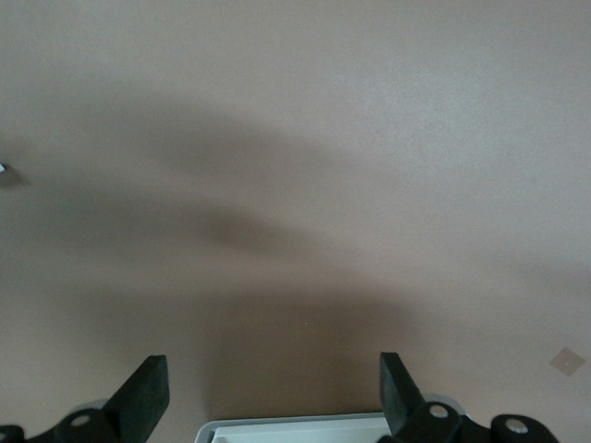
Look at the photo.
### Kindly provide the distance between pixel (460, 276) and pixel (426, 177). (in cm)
Roughly 10.2cm in a straight line.

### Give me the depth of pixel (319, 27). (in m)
Looks like 0.278m.

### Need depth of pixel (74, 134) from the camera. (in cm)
I'd estimate 30.3cm.

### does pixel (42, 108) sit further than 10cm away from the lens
Yes

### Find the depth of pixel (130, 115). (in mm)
That's 298mm.

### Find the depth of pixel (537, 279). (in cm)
Estimated at 33.5cm.

